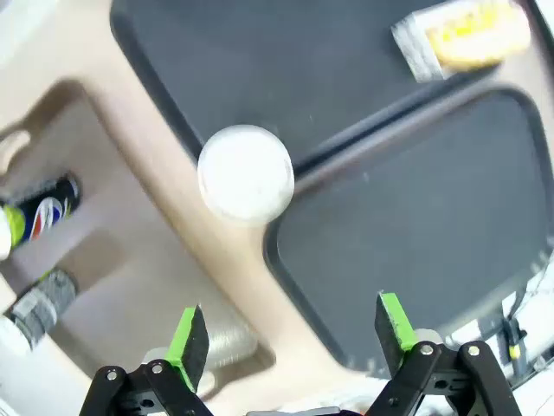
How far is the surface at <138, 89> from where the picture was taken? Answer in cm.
around 25.6 cm
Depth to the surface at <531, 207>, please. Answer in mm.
around 288 mm
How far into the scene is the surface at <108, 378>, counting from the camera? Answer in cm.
around 8.3 cm
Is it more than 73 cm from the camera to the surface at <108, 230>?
no
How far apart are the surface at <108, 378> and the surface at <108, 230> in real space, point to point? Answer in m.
around 0.252 m
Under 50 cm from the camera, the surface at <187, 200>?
yes
